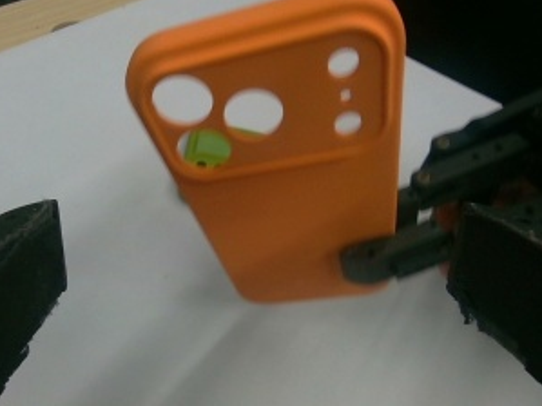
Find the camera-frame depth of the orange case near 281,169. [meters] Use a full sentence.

The estimated depth of the orange case near 281,169 from the camera is 0.124 m.

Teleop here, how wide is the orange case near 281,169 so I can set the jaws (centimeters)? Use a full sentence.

The orange case near 281,169 is approximately 7.0 cm in width.

